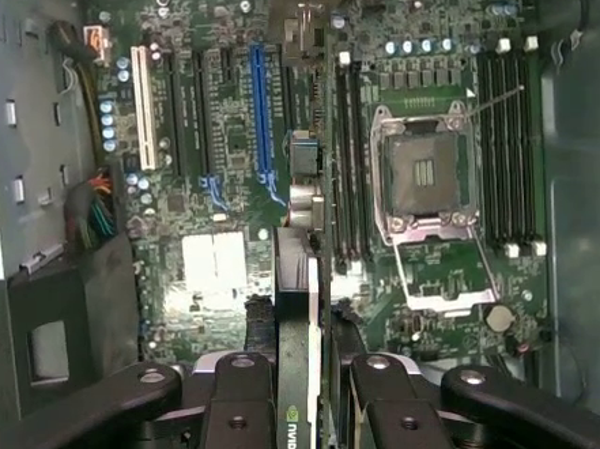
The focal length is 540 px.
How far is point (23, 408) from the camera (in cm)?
24.7
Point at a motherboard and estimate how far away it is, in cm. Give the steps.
Pixel: (417, 108)
Endpoints: (122, 180), (541, 144)
Size in the image = sqrt((541 - 122)**2 + (180 - 144)**2) = 421 px
Actual size ~ 30.6 cm
Distance = focal length * actual size / size in the image = 540 * 30.6 / 421 = 39.2 cm
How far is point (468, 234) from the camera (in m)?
0.389
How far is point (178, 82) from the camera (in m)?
0.381
